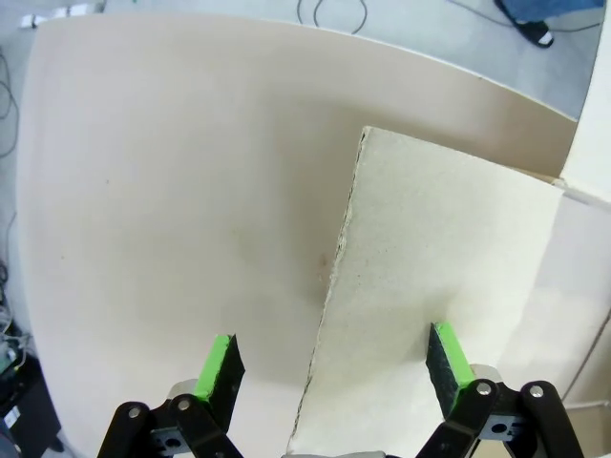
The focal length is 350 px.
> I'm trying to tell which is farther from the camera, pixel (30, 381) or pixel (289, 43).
Pixel (30, 381)
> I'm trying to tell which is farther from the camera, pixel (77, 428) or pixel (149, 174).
Pixel (77, 428)
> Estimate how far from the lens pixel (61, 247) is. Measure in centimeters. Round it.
Approximately 28cm
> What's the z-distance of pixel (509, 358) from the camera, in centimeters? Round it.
Approximately 29cm
